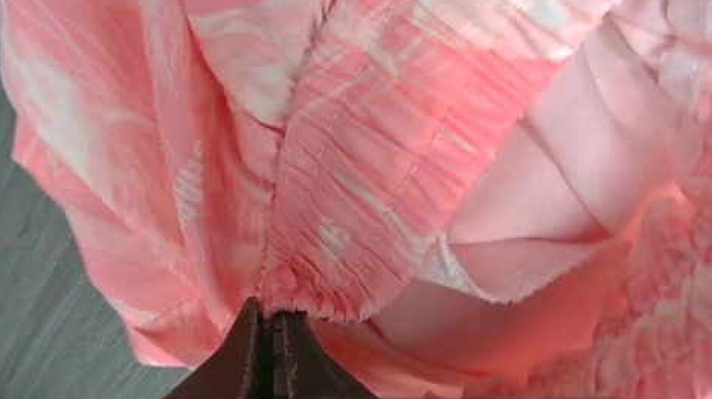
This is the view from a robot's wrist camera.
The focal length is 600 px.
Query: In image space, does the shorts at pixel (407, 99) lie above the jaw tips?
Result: yes
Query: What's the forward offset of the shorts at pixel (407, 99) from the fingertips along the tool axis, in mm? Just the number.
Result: 8
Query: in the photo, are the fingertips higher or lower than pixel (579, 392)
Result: higher
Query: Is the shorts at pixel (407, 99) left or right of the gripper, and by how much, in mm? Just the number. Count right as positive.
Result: +26
